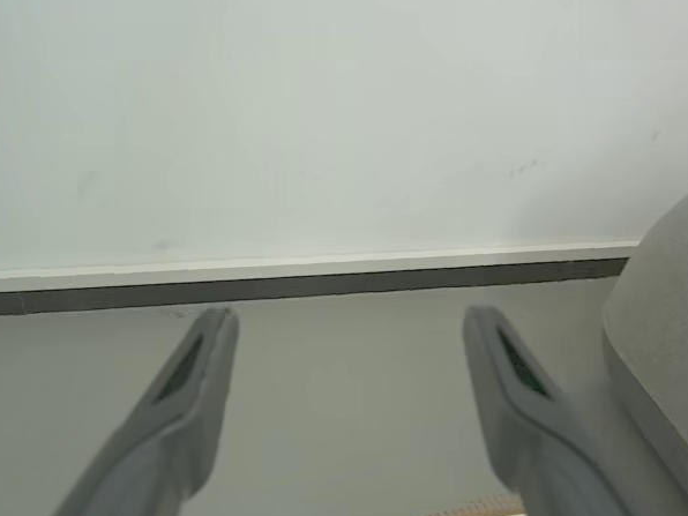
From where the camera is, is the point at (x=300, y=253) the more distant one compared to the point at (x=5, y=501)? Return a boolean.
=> True
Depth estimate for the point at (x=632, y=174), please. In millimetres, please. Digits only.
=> 835
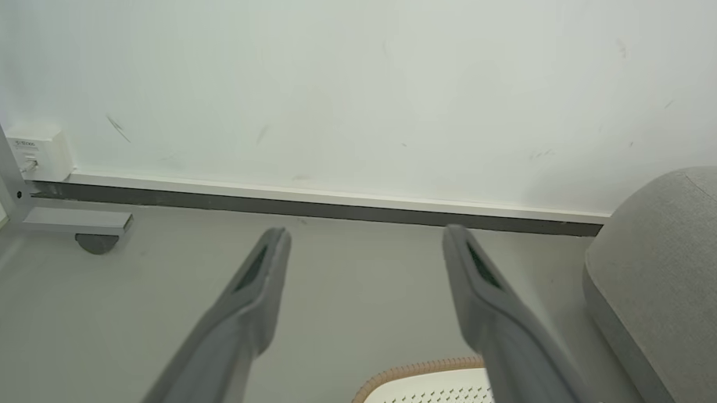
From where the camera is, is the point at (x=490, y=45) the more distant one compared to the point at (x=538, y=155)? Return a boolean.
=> False
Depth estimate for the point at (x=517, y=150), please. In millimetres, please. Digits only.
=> 786
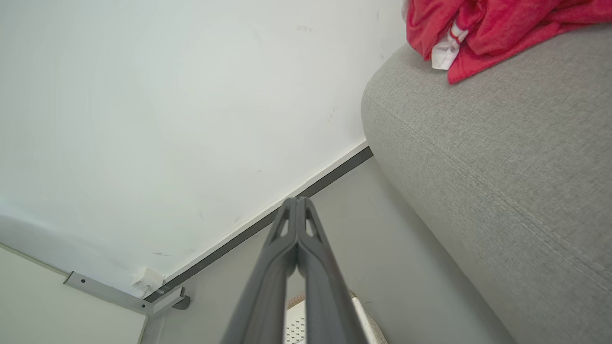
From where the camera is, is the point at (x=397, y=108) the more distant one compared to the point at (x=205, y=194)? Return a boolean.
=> False
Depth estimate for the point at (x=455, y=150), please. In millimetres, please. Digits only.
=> 238
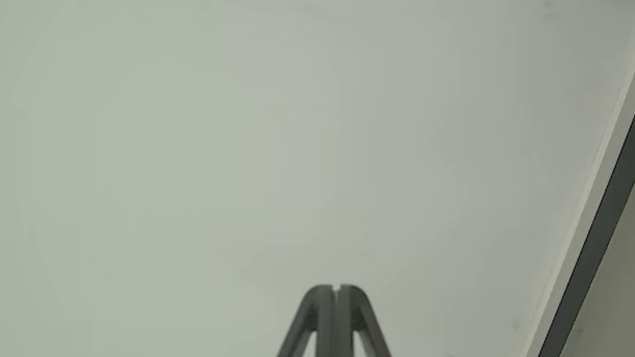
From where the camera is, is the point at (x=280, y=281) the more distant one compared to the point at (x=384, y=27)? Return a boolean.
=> True
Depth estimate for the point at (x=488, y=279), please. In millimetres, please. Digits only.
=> 780
